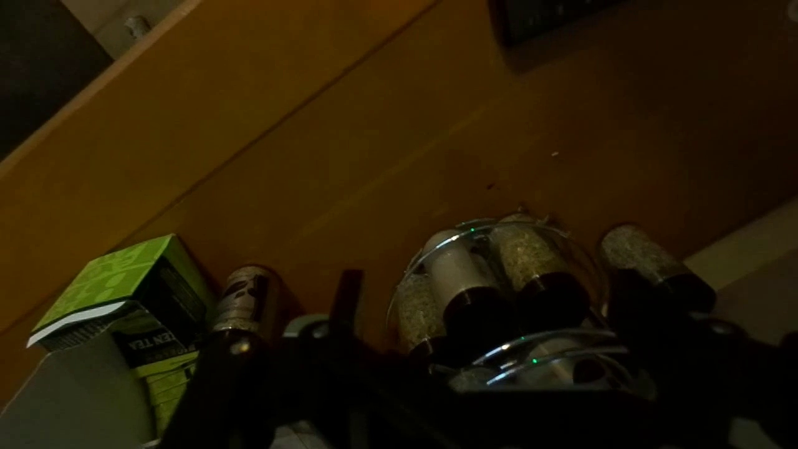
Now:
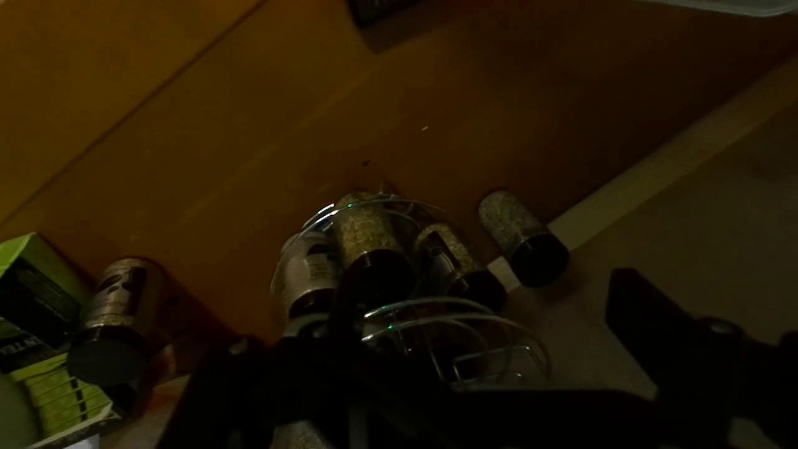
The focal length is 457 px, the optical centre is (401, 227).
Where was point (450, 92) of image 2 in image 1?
[586, 118]
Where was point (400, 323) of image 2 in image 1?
[548, 355]
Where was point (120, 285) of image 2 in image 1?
[246, 291]
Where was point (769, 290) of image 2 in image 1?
out of view
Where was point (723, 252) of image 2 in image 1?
out of view
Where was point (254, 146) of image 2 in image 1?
[384, 163]
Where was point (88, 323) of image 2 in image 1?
[217, 325]
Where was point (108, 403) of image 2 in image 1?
hidden
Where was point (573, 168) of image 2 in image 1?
[710, 206]
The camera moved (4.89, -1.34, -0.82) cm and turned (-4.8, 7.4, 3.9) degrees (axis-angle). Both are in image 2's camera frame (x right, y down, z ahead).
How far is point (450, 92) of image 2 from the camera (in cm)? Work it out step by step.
In image 1: (586, 118)
Lens distortion: small
Without the rotation = (586, 118) rotated by (4.8, -7.4, -3.9) degrees = (515, 72)
Shift in x = 515 - 450 = 65 px
Pixels from centre = 515 - 401 = 114 px
Depth = (focal length × move right - pixels from centre × move ahead) / shift = (457 × 4.89 - 114 × (-0.82)) / 65 = (2234.73 - (-93.48)) / 65 = 2328.21 / 65 = 35.8 cm
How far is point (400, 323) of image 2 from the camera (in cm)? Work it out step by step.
In image 1: (548, 355)
Lens distortion: small
Without the rotation = (548, 355) rotated by (4.8, -7.4, -3.9) degrees = (490, 303)
Shift in x = 490 - 400 = 90 px
Pixels from centre = 490 - 401 = 89 px
Depth = (focal length × move right - pixels from centre × move ahead) / shift = (457 × 4.89 - 89 × (-0.82)) / 90 = (2234.73 - (-72.98)) / 90 = 2307.71 / 90 = 25.6 cm
